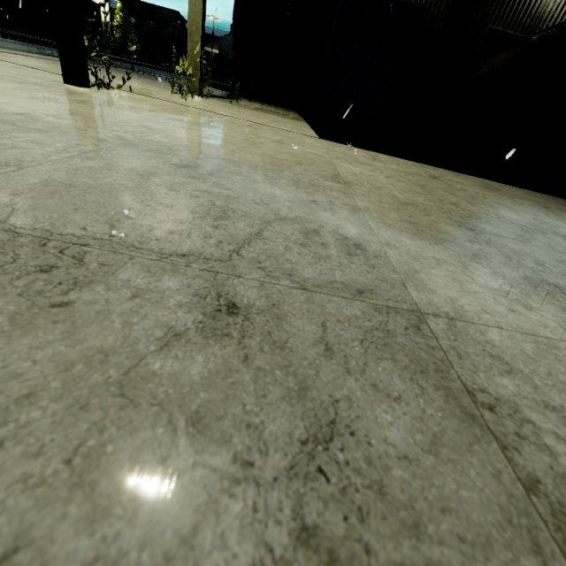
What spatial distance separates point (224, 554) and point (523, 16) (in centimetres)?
1503

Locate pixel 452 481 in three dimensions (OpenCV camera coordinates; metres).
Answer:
(0.23, 0.27, 0.38)

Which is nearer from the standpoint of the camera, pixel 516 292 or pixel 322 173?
pixel 516 292

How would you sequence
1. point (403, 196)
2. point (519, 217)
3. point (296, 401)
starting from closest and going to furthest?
1. point (296, 401)
2. point (403, 196)
3. point (519, 217)

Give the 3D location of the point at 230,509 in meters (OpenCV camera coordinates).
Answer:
(-0.06, 0.24, 0.30)

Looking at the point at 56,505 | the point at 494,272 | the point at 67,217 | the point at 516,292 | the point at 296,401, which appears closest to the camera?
the point at 56,505

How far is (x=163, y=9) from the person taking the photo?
195 feet

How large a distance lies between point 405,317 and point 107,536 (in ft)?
2.09

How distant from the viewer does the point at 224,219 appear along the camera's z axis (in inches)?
36.8

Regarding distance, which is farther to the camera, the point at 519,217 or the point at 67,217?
the point at 519,217

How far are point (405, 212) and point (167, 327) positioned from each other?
4.63ft

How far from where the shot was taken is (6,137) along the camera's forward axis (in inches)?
45.5

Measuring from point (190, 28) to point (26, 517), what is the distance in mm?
7125

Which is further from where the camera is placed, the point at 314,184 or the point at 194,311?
the point at 314,184

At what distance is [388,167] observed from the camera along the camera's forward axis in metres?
2.90

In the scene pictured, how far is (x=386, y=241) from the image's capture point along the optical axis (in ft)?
3.57

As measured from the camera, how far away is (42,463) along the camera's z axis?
0.30 metres

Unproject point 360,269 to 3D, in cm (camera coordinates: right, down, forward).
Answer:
(23, -4, 85)

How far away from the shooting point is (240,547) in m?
0.28

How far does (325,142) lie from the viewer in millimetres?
3602

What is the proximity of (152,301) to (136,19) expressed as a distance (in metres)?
84.4

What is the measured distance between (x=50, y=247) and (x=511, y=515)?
916mm

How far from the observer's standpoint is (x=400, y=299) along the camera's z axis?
0.75 metres
